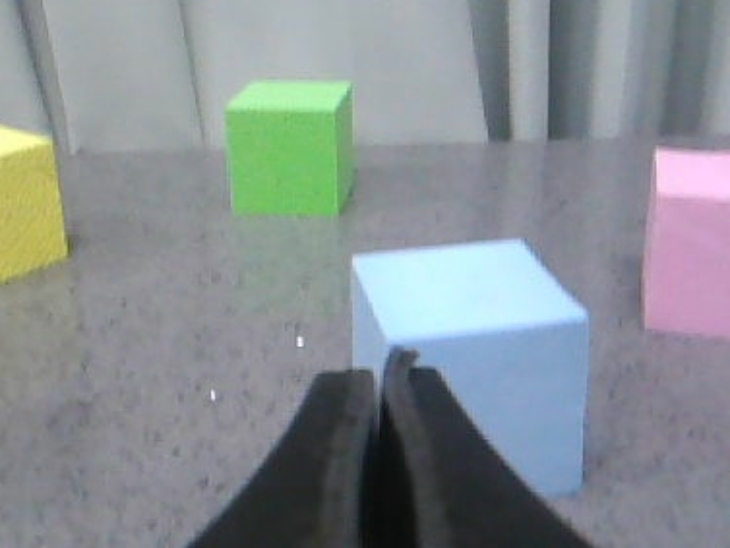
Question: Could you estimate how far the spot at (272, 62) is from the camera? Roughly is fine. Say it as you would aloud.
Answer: six hundred thirty-nine millimetres

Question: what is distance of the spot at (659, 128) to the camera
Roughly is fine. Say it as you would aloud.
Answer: six hundred ninety-nine millimetres

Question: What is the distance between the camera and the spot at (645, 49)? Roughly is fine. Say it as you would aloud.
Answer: six hundred sixty-three millimetres

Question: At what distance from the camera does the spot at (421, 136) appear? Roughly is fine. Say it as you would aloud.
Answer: six hundred fifty-three millimetres

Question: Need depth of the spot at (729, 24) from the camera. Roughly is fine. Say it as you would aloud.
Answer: six hundred forty-seven millimetres

